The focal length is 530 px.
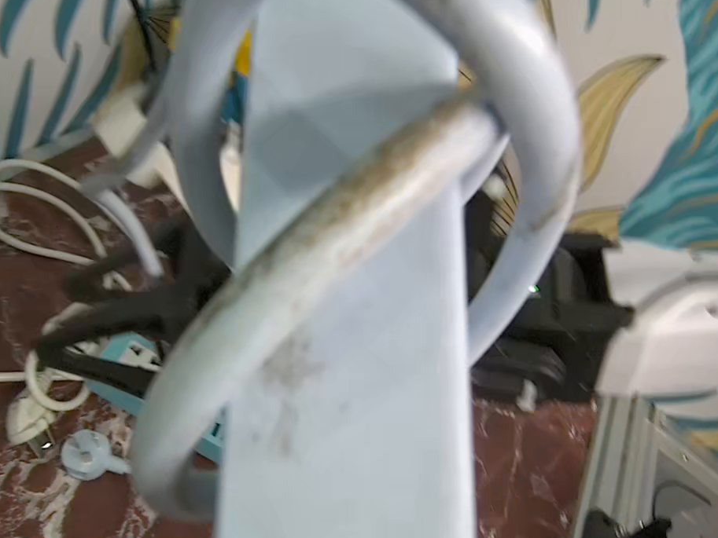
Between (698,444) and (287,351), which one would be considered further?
(698,444)

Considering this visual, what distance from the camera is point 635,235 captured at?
26.15 inches

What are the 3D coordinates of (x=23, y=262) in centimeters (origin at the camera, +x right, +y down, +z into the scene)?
(-33.0, -0.4, 50.6)

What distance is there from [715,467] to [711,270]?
0.64m

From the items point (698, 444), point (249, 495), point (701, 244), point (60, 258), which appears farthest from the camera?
point (698, 444)

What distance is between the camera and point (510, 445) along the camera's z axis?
2.063 ft

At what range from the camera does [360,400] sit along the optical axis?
5.4cm

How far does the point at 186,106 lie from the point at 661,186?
66.7cm

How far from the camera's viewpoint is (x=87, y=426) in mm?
442

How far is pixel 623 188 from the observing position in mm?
644

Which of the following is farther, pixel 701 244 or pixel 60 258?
pixel 701 244

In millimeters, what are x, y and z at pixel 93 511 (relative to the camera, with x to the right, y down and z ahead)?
(-216, 185, 406)

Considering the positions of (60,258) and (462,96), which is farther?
(60,258)

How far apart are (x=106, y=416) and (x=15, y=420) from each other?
74 millimetres

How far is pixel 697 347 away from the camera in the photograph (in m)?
0.26

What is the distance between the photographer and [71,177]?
0.57 metres

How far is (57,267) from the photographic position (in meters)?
0.52

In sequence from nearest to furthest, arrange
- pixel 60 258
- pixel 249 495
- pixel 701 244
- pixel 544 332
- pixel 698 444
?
pixel 249 495 < pixel 544 332 < pixel 60 258 < pixel 701 244 < pixel 698 444

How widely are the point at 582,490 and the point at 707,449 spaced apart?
27.4 cm

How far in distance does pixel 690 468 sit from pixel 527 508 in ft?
1.01

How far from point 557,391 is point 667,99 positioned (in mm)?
439

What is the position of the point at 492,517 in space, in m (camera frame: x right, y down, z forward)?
(0.144, 0.254, 0.559)

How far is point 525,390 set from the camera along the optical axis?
0.26 m
